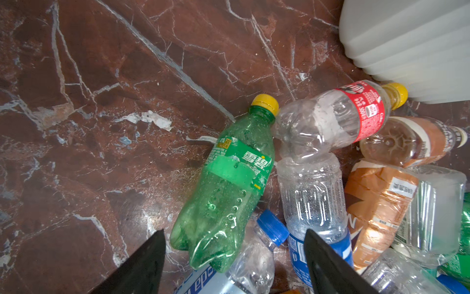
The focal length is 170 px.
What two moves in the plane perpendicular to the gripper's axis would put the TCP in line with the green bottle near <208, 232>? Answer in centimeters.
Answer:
1.9 centimeters left and 2.7 centimeters down
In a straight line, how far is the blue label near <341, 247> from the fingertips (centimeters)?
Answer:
about 12.4 centimeters
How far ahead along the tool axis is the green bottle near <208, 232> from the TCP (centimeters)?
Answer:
about 2.7 centimeters
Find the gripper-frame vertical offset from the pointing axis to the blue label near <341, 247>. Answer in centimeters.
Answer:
6.0 centimeters down
